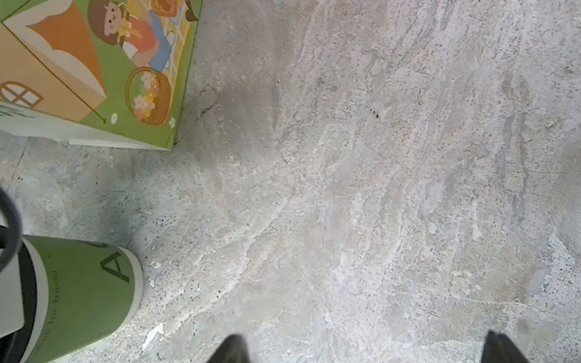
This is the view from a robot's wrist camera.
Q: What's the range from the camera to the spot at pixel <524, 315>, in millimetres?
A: around 261 millimetres
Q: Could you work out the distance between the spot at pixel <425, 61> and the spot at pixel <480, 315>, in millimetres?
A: around 171 millimetres
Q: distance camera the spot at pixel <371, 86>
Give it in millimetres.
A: around 316 millimetres
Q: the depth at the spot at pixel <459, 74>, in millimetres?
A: around 291 millimetres
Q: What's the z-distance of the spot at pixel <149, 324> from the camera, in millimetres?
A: around 365 millimetres
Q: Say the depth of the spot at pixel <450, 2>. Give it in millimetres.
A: around 298 millimetres
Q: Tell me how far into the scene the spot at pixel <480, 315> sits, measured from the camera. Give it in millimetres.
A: around 271 millimetres
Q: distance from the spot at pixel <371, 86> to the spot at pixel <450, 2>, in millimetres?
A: around 87 millimetres
